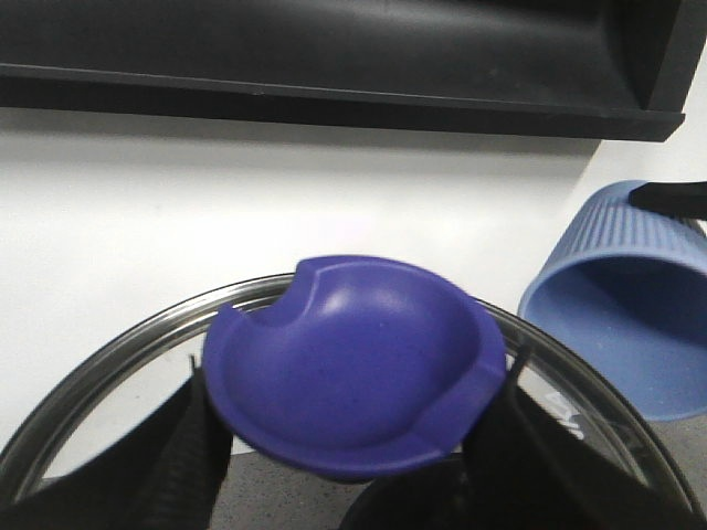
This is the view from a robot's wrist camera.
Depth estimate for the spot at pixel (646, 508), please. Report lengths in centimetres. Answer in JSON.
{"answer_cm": 6.7}
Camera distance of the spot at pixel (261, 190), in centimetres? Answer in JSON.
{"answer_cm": 41.1}
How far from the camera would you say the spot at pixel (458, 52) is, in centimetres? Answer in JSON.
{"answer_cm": 37.8}
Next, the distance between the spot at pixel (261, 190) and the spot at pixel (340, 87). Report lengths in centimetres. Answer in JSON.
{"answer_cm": 10.8}
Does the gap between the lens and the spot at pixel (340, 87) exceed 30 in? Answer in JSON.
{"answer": false}
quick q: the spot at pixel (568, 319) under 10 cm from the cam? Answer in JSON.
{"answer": false}
